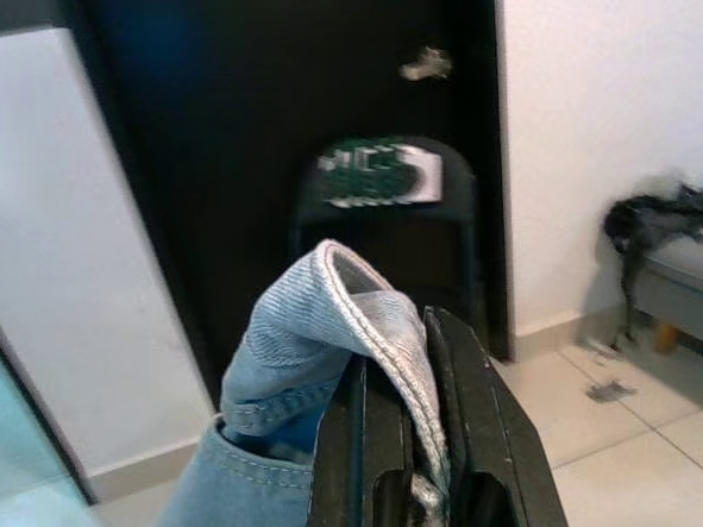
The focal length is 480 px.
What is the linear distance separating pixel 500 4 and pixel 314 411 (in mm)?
1097

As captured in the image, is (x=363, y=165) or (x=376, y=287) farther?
(x=363, y=165)

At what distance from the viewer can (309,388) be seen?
108 millimetres

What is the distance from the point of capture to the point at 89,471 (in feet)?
3.720

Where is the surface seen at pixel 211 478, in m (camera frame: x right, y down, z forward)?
(-0.037, 0.057, 0.127)

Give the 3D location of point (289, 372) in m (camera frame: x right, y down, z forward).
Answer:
(-0.013, 0.023, 0.101)

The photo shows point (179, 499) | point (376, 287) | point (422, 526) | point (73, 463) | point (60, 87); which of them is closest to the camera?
point (422, 526)

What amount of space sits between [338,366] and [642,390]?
1340 millimetres

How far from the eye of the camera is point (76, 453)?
1109 mm

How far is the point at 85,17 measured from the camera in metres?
0.831

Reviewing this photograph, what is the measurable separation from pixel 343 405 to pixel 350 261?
1.12 inches

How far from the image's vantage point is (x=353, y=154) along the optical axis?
1.012 meters

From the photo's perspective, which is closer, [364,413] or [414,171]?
[364,413]

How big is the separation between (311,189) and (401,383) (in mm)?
1013

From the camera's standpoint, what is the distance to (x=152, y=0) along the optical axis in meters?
0.898

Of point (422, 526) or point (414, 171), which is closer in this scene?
point (422, 526)

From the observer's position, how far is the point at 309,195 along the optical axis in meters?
1.071

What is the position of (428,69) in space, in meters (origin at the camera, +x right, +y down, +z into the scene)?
(0.180, -0.451, 1.109)

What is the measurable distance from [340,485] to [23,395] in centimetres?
120.4

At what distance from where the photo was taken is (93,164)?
90.4 cm

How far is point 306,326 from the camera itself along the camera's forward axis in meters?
0.086

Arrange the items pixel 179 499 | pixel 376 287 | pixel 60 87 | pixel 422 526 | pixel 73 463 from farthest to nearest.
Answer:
pixel 73 463, pixel 60 87, pixel 179 499, pixel 376 287, pixel 422 526
